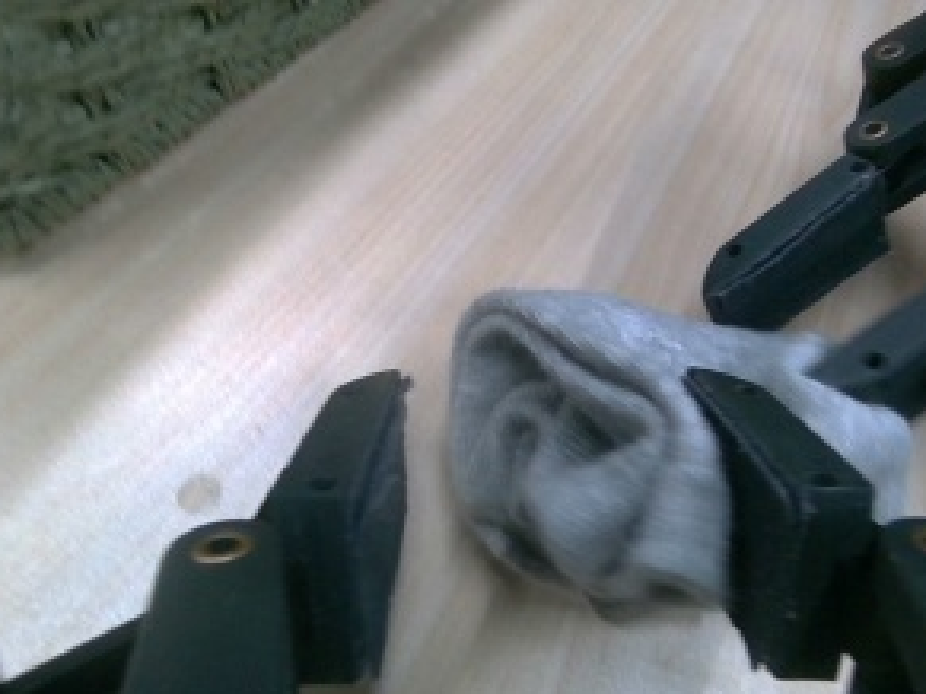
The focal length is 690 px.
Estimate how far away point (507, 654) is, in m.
0.11
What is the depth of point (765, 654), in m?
0.07
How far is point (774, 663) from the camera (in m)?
0.07
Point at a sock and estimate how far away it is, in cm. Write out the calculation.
Location: (599, 463)
Edge pixels: (661, 593), (690, 321)
Apparent size = √((690 - 661)² + (593 - 321)²) = 274 px
True size ≈ 3.6 cm
Depth = focal length × true size / apparent size = 690 × 3.6 / 274 = 9.1 cm
